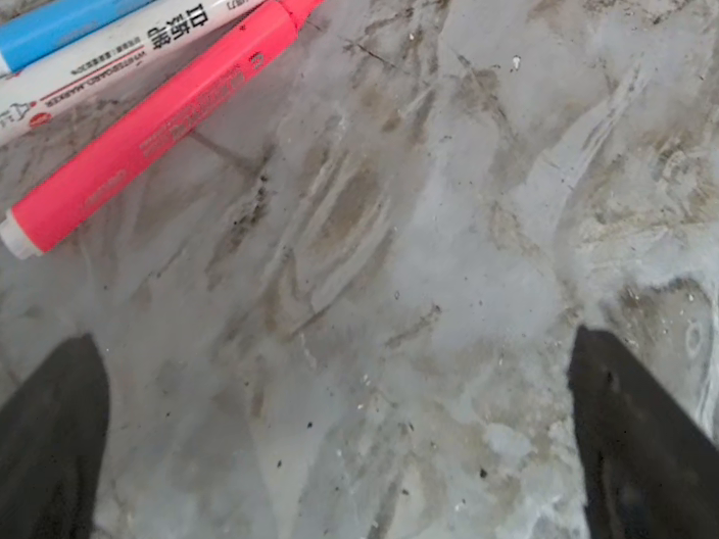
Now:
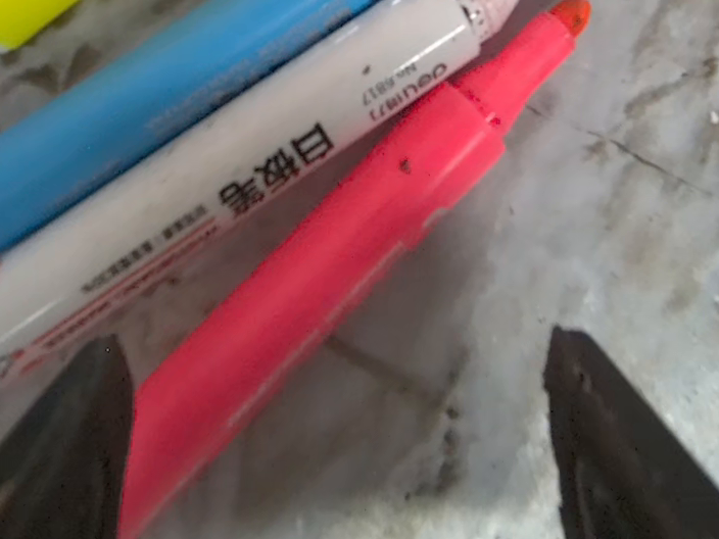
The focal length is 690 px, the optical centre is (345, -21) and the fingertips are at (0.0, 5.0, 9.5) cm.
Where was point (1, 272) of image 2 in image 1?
[28, 70]
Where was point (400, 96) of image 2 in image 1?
out of view
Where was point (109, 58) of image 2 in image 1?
out of view
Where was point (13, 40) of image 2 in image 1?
out of view
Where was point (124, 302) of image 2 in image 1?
[91, 88]
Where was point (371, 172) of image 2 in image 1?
[228, 36]
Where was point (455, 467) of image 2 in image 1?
[263, 208]
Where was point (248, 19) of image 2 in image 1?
out of view
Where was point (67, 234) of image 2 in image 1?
[67, 55]
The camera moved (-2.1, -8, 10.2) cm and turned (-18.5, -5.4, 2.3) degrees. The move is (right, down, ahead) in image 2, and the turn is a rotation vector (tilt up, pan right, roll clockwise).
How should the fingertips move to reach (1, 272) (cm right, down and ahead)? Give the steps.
Match in image 1: (28, 70)
Lens distortion: small
With the camera's turn undone = (28, 70) rotated by (18.5, 5.4, -2.3) degrees = (101, -143)
Shift in y = -143 − 272 = -415 px
Pixels from centre = -143 − (-21) = -122 px
Depth = (focal length × move down − pixels from centre × move ahead) ÷ shift = (690 × (-8) − (-122) × 10.2) ÷ (-415) = (-5520 − (-1244.4)) ÷ (-415) = -4275.6 ÷ (-415) = 10.3 cm
Right of the camera ≈ -5.1 cm
Down from the camera ≈ 4.1 cm
From the fingertips = (right, down, depth) − fingertips = (-5.1, 4.1, 10.3) − (0.0, 5.0, 9.5) = (-5.1, -0.9, 0.8) cm
Is that point where the fingertips would close? no
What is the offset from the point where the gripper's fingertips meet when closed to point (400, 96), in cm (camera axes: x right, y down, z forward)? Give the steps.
Match in image 1: out of view, so can't triangulate
Estimated depth ≈ 10.7 cm
Right of the camera = (x − centre x) × depth ÷ focal length = (400 − 345) × 10.7 ÷ 690 = 0.9 cm
Down from the camera = (y − centre y) × depth ÷ focal length = (96 − (-21)) × 10.7 ÷ 690 = 1.8 cm
From the fingertips = (right, down, depth) − fingertips = (0.9, 1.8, 10.7) − (0.0, 5.0, 9.5) = (0.9, -3.2, 1.2) cm
Is that point where the fingertips would close? no
